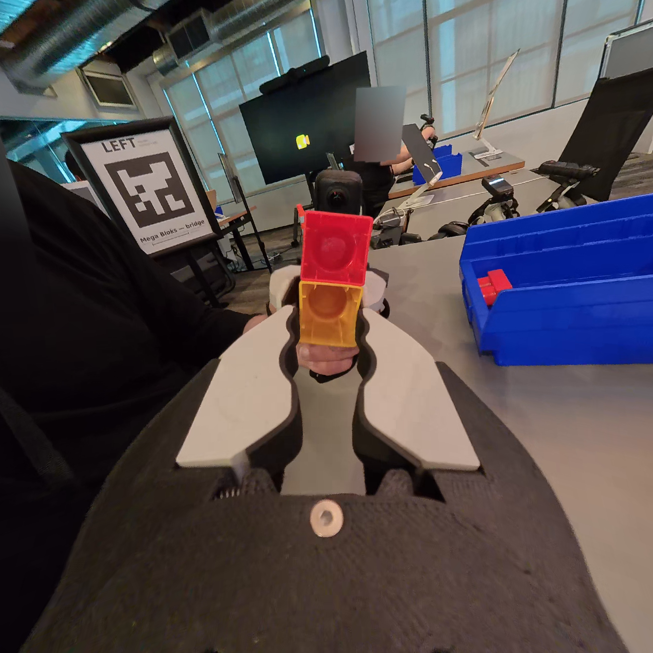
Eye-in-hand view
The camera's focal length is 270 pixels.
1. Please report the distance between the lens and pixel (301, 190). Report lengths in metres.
4.855 m
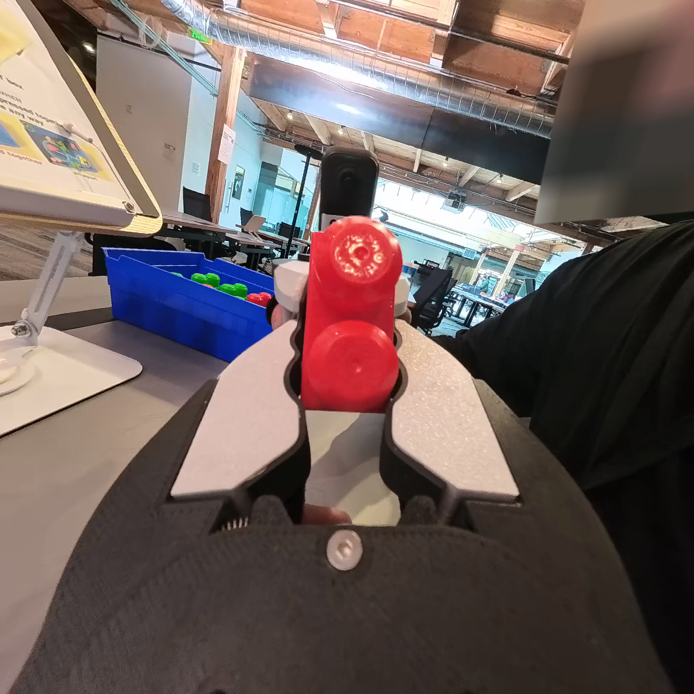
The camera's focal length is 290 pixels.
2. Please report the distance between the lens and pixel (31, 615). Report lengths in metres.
0.141 m
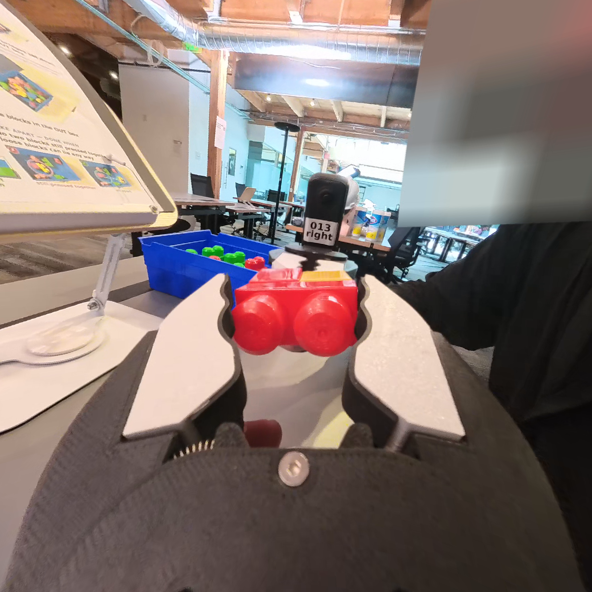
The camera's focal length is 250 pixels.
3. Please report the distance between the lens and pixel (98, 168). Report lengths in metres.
0.306 m
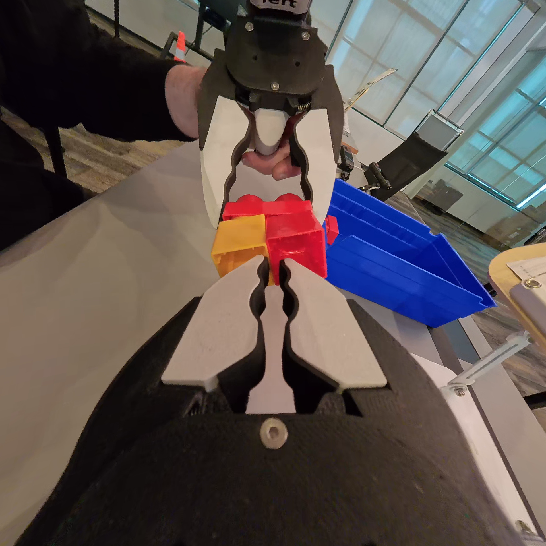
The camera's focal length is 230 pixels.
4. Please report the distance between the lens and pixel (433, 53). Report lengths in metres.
3.713 m
